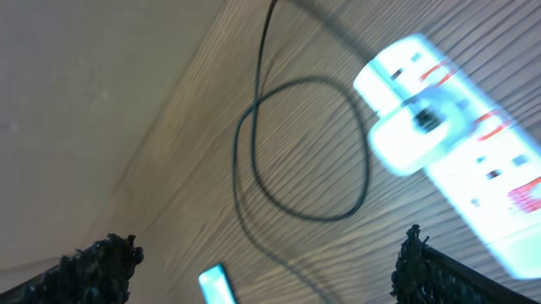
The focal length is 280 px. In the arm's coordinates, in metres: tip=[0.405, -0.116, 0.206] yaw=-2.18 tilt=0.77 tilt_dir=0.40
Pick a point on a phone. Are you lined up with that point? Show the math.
Phone: pixel (213, 279)
Going straight down, the gripper lands at: (412, 179)
Offset right in the image ≈ -0.295 m
Offset up in the image ≈ -0.197 m
Image right, in the arm's axes = (cos(yaw), sin(yaw)) = (cos(-2.18), sin(-2.18)) = (-0.572, -0.820)
Image up, in the arm's axes = (-sin(yaw), cos(yaw)) = (0.820, -0.572)
Move = offset right × image right + offset up × image up = -0.295 × (-0.572, -0.820) + (-0.197) × (0.820, -0.572) = (0.007, 0.355) m
New position = tip + move = (0.405, -0.116) + (0.007, 0.355) = (0.412, 0.239) m
Length of the move = √(0.007² + 0.355²) = 0.355 m
Lined up (within 0.02 m)? 0.355 ≥ 0.02, so no
